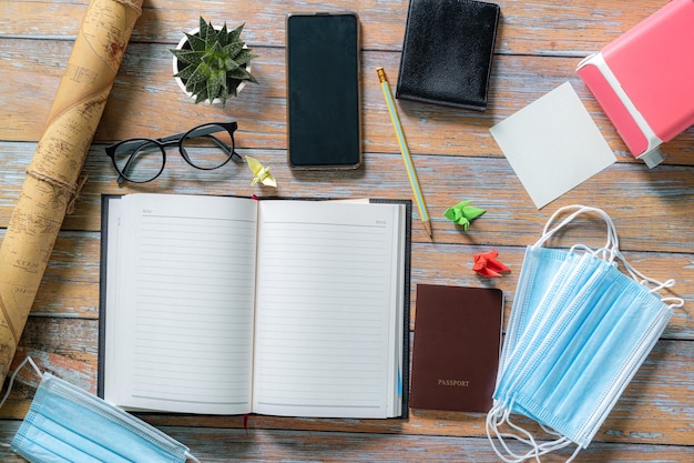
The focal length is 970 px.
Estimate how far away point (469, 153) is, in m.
0.979
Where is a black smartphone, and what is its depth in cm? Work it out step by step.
Pixel: (324, 91)
Endpoints: (320, 12), (325, 168)
Size in pixels = √((325 − 320)² + (168 − 12)²) = 156 px
Physical size ≈ 15.5 cm
Depth = focal length × physical size ÷ size in pixels = 970 × 15.5 ÷ 156 = 96.4 cm
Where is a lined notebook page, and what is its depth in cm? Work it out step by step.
Pixel: (185, 303)
Endpoints: (183, 410), (187, 197)
Size in pixels = √((187 − 183)² + (410 − 197)²) = 213 px
Physical size ≈ 20.8 cm
Depth = focal length × physical size ÷ size in pixels = 970 × 20.8 ÷ 213 = 94.7 cm
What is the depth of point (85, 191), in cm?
97.7
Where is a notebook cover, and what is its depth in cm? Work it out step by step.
Pixel: (405, 292)
Endpoints: (99, 290), (409, 294)
Size in pixels = √((409 − 99)² + (294 − 290)²) = 310 px
Physical size ≈ 31.3 cm
Depth = focal length × physical size ÷ size in pixels = 970 × 31.3 ÷ 310 = 97.9 cm
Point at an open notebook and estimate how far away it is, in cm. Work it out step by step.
Pixel: (254, 305)
Endpoints: (101, 297), (407, 314)
Size in pixels = √((407 − 101)² + (314 − 297)²) = 306 px
Physical size ≈ 30.2 cm
Depth = focal length × physical size ÷ size in pixels = 970 × 30.2 ÷ 306 = 95.7 cm
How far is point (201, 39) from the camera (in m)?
0.918
